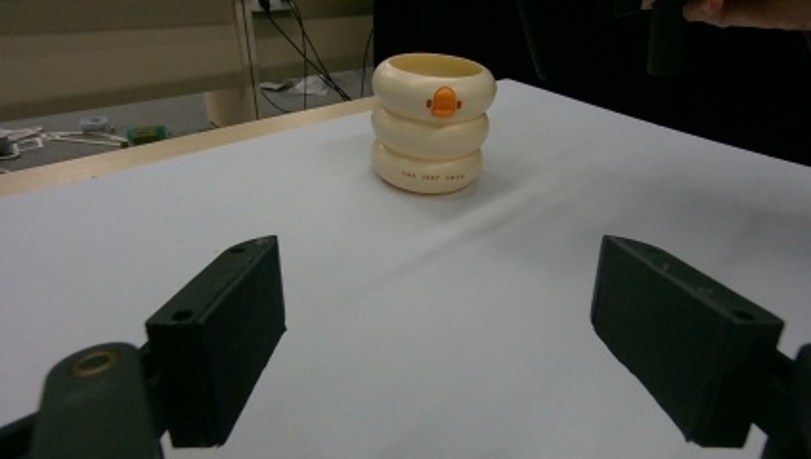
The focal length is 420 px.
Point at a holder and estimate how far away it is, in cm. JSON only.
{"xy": [435, 125], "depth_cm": 32.7}
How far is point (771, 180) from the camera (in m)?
0.444
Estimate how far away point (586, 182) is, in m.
0.410
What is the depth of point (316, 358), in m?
0.220
